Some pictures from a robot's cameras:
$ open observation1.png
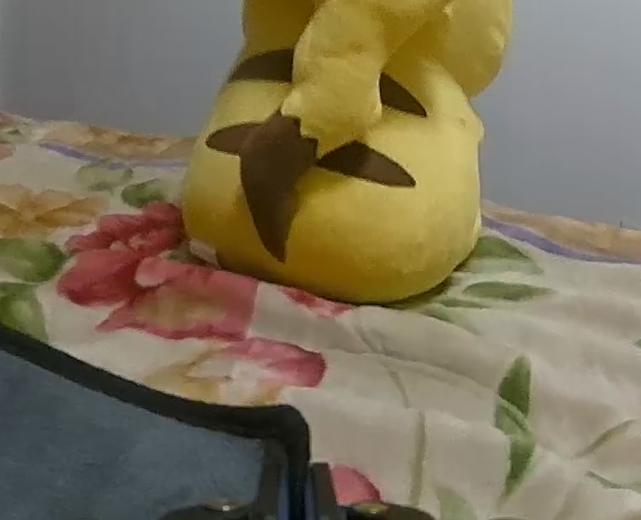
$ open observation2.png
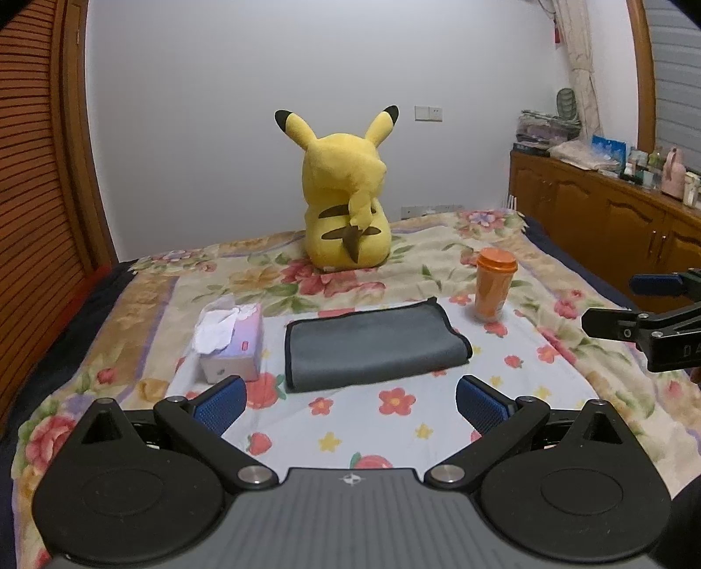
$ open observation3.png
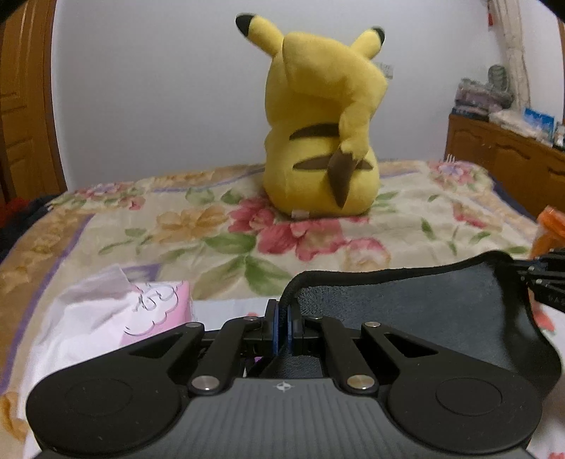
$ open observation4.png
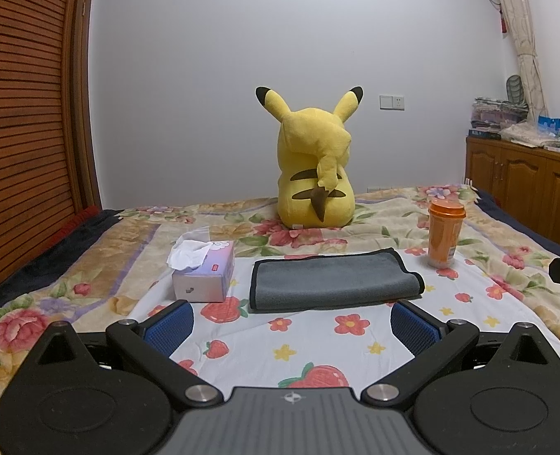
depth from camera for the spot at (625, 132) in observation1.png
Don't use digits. fifty-two inches
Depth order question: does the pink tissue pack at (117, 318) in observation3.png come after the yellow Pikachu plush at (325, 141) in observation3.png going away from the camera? no
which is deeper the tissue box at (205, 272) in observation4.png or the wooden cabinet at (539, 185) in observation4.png the wooden cabinet
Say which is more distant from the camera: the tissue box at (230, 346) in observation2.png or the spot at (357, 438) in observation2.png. the tissue box at (230, 346) in observation2.png
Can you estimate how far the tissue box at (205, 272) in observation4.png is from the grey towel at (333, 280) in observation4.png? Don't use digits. nine inches
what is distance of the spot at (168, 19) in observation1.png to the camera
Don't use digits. sixty inches
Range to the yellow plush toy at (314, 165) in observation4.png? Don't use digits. thirty-four inches
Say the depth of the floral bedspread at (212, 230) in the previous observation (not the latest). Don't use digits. eighteen inches
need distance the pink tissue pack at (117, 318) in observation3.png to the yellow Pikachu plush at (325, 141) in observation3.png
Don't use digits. sixteen inches
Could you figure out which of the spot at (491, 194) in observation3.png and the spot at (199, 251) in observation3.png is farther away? the spot at (491, 194) in observation3.png
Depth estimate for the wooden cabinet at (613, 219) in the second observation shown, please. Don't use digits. forty-four inches
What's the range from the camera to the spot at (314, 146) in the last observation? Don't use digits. thirty-two inches
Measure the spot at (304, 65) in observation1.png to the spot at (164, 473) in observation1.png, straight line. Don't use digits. twelve inches
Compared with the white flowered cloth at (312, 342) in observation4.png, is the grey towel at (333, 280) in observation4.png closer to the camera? no
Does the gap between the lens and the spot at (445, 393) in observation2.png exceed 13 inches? yes
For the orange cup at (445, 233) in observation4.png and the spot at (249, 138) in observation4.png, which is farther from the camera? the spot at (249, 138) in observation4.png
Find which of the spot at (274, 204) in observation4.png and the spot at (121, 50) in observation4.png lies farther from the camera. the spot at (121, 50) in observation4.png
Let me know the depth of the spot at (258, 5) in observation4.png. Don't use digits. sixty inches
